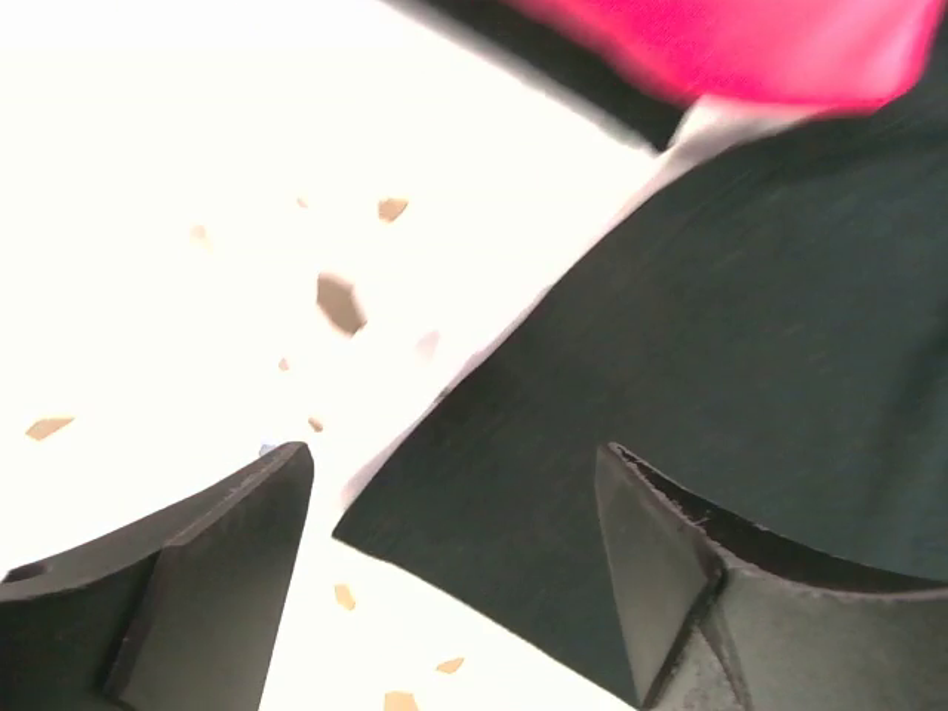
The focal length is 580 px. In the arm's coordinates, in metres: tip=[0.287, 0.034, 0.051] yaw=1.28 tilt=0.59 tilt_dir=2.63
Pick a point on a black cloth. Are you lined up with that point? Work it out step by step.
Black cloth: at (751, 332)
Where the gripper would land: (437, 399)
Offset right in the image ≈ 0.110 m
Offset up in the image ≈ 0.019 m
Image right, in the arm's axes = (cos(yaw), sin(yaw)) = (cos(1.28), sin(1.28)) = (0.287, 0.958)
Image up, in the arm's axes = (-sin(yaw), cos(yaw)) = (-0.958, 0.287)
Move = offset right × image right + offset up × image up = 0.110 × (0.287, 0.958) + 0.019 × (-0.958, 0.287) = (0.013, 0.111) m
Goal = tip + move = (0.287, 0.034) + (0.013, 0.111) = (0.300, 0.145) m
Distance to move = √(0.013² + 0.111²) = 0.112 m
Lined up (within 0.02 m)? 0.112 ≥ 0.02, so no
